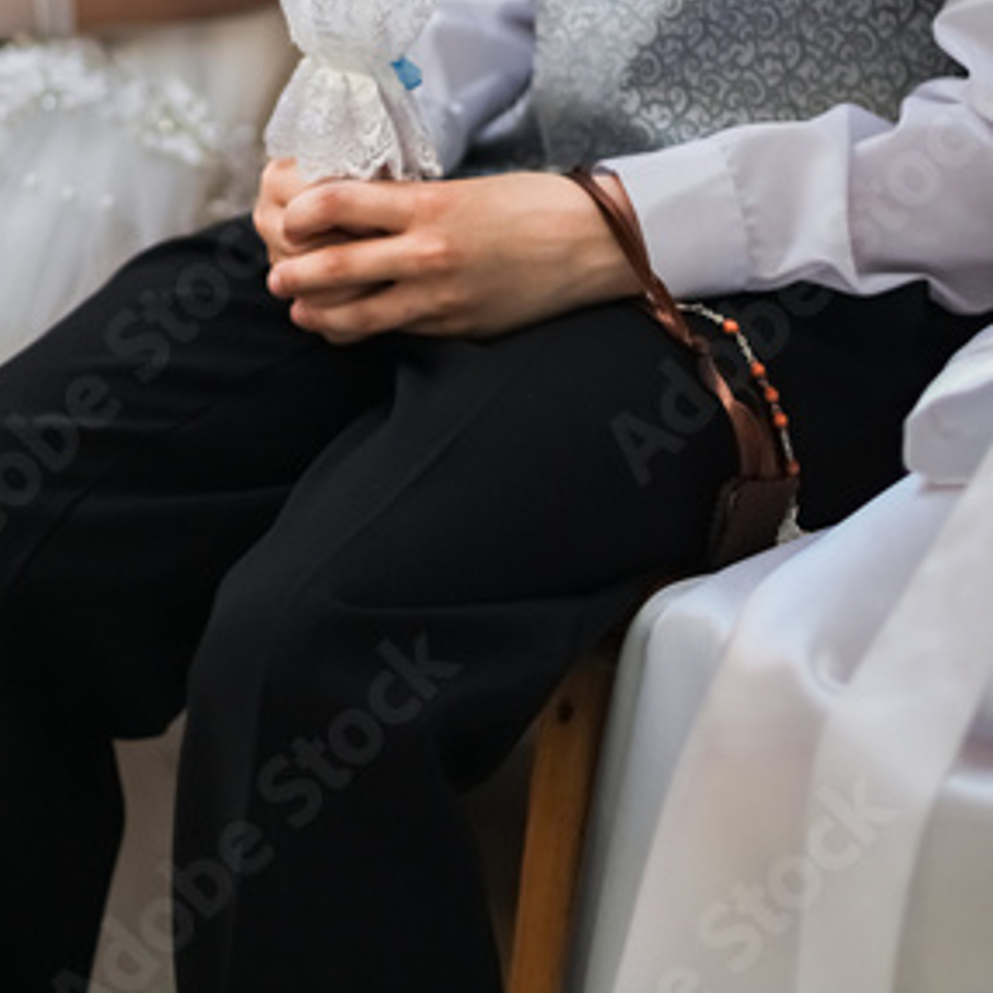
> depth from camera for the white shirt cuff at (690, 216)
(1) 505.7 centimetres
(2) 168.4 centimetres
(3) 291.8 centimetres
(2)
